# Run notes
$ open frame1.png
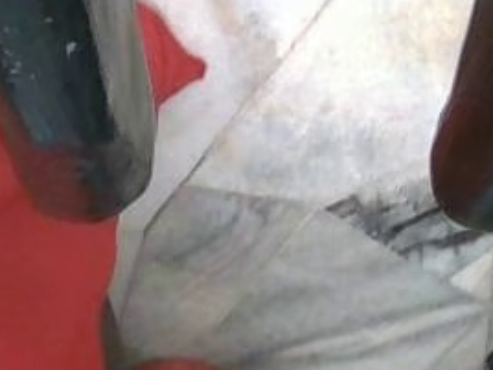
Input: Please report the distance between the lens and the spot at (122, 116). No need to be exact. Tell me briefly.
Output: Roughly 7cm.
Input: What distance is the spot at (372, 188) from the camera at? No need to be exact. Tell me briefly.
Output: Somewhere near 80cm.
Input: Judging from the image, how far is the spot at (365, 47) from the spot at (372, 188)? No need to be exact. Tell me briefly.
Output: Estimated: 16cm.
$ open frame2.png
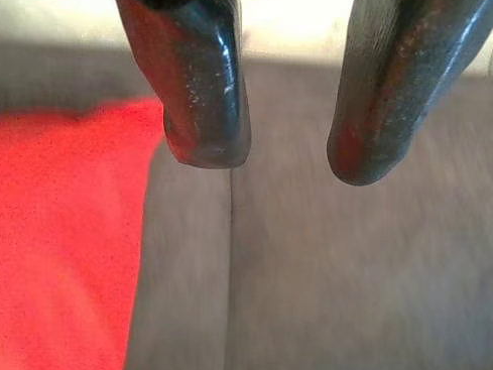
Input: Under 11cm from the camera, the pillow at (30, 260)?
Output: No.
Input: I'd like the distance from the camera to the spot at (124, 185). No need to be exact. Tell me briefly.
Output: Estimated at 25cm.
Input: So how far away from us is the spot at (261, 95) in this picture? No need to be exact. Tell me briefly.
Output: I'd estimate 36cm.
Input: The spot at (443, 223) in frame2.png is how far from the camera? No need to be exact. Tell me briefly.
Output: I'd say 39cm.
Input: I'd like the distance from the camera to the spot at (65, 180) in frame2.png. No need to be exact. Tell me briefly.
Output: The depth is 22cm.
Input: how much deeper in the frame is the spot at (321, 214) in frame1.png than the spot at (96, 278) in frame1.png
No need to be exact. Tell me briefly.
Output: Something like 37cm.
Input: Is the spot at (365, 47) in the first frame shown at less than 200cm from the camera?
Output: Yes.
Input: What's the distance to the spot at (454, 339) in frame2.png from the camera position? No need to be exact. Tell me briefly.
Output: About 45cm from the camera.
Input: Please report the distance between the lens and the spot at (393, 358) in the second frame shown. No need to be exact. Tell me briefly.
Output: 43cm or so.
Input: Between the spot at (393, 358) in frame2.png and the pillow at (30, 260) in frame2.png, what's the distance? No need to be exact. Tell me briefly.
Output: Around 38cm.
